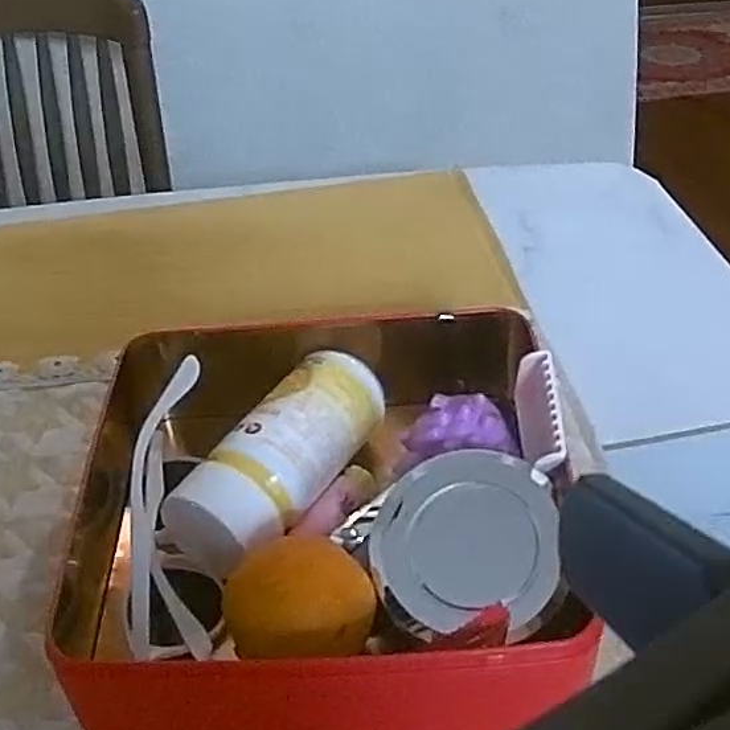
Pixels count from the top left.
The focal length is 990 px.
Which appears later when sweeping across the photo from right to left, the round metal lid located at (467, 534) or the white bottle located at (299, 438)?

The white bottle.

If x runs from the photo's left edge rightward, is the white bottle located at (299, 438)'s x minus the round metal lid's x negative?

Yes.

